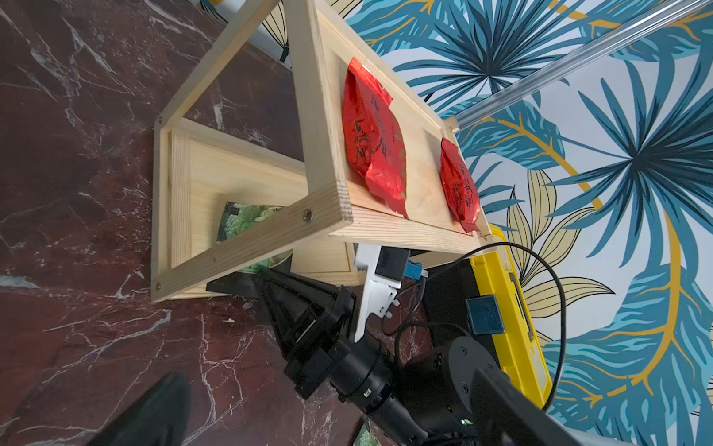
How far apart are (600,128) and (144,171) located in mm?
909

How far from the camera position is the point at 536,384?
57.2 centimetres

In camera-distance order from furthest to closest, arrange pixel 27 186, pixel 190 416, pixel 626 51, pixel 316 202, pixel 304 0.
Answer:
pixel 626 51
pixel 190 416
pixel 27 186
pixel 304 0
pixel 316 202

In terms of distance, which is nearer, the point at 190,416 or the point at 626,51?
the point at 190,416

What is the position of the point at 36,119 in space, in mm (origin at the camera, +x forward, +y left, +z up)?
(224, 270, 82)

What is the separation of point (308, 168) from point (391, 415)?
8.91 inches

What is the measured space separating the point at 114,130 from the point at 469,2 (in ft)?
1.990

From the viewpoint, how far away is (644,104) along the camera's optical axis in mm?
695

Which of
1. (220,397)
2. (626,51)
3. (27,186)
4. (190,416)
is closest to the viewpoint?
(27,186)

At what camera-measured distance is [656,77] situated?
0.688 metres

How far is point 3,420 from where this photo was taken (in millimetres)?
174

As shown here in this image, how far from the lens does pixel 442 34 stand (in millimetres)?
611

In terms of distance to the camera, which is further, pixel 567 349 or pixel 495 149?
pixel 495 149

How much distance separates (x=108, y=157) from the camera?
26.0cm

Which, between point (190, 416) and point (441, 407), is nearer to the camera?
point (441, 407)

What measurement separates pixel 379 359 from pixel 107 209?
0.278 meters

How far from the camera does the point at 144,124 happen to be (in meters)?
0.296

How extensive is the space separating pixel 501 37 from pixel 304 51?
2.178 feet

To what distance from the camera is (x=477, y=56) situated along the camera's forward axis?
70.0 cm

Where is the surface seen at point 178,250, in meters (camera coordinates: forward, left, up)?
(0.270, 0.171, -0.025)

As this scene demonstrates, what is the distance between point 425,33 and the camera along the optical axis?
0.600m

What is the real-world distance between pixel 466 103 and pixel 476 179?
20.2cm

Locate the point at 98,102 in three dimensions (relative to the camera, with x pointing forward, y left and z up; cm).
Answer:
(26.5, 25.3, 11.0)
